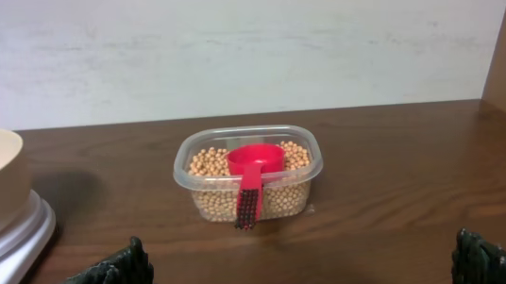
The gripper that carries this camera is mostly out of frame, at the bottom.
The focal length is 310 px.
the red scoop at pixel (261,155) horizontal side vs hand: left
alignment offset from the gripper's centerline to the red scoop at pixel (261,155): left by 0.04 meters, down by 0.08 meters
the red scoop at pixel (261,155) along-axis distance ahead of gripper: 0.26 meters
